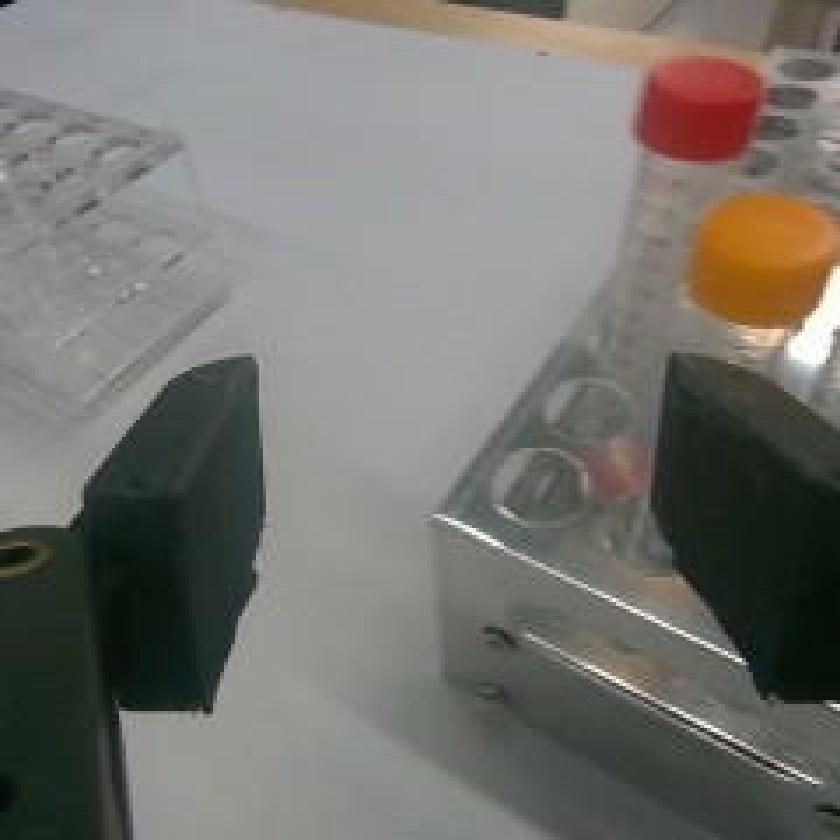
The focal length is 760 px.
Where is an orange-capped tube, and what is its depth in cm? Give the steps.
Pixel: (764, 260)
Opposite edges: (693, 246), (827, 273)
Size in the image = √((827 − 693)² + (273 − 246)²) = 137 px
Physical size ≈ 1.9 cm
Distance from the camera = focal length × physical size / size in the image = 760 × 1.9 / 137 = 10.5 cm
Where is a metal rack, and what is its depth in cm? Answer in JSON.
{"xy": [642, 614], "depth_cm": 13.4}
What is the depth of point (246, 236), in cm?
34.5
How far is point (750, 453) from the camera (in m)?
0.08
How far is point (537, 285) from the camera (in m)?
0.31
